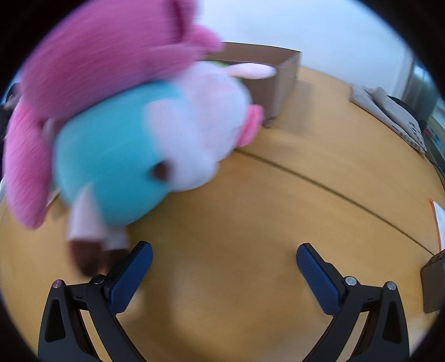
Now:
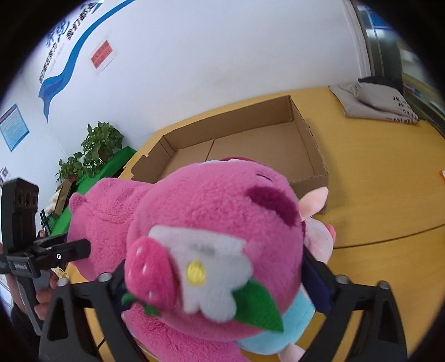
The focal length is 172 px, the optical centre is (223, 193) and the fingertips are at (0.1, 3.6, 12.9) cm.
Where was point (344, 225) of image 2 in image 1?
[288, 150]
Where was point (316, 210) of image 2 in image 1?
[244, 75]
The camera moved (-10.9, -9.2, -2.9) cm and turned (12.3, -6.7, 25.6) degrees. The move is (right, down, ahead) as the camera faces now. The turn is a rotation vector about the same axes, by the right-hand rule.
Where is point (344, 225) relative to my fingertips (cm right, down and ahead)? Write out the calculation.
Match in image 1: (288, 150)
Lens distortion: too large to triangulate
Depth ≈ 20.8 cm
Right of the camera ≈ 18.2 cm
Down from the camera ≈ 4.9 cm
Offset = (right, down, depth) - fingertips = (18.2, 4.9, 20.8) - (0.1, 3.6, 12.9) = (18.1, 1.3, 7.9) cm
Between the fingers? no
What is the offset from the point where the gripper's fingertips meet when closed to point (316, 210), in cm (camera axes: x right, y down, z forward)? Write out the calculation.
Match in image 1: (244, 75)
Lens distortion: too large to triangulate
Depth ≈ 16.2 cm
Right of the camera ≈ 9.8 cm
Down from the camera ≈ 1.9 cm
Offset = (right, down, depth) - fingertips = (9.8, 1.9, 16.2) - (0.1, 3.6, 12.9) = (9.7, -1.7, 3.3) cm
Between the fingers? no
